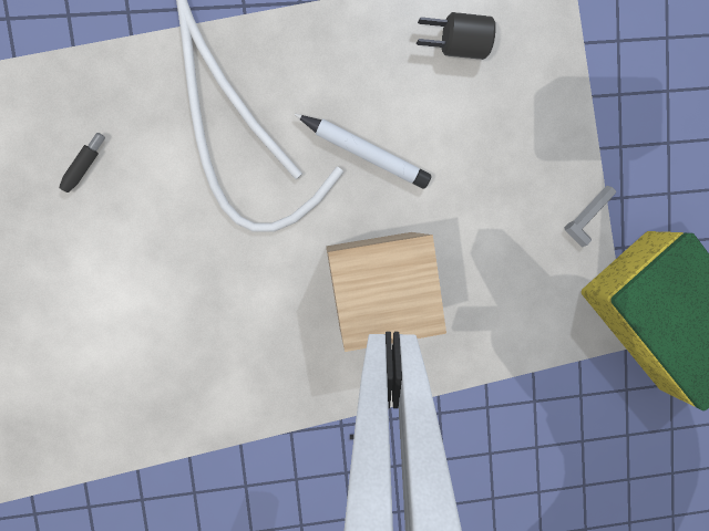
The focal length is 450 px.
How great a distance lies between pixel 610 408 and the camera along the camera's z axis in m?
0.328

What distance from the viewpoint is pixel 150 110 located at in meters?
0.280

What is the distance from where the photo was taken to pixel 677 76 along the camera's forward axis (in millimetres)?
307

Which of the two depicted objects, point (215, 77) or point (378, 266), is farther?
point (215, 77)

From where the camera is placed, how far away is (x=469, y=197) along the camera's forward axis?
303 mm

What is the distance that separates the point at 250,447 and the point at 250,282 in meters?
0.114

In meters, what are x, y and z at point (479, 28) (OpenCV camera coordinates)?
(0.075, -0.144, 0.271)

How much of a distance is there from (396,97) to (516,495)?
29.5 cm

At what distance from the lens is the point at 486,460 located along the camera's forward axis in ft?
1.063

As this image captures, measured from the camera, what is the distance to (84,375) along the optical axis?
293mm

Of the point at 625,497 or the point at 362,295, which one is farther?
the point at 625,497

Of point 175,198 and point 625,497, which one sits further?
point 625,497

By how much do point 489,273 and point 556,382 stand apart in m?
0.095

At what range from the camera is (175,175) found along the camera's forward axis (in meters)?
0.285

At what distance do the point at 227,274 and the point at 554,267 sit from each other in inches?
8.81

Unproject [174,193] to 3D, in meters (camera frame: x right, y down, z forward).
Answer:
(-0.115, -0.046, 0.286)

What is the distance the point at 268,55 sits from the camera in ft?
0.928
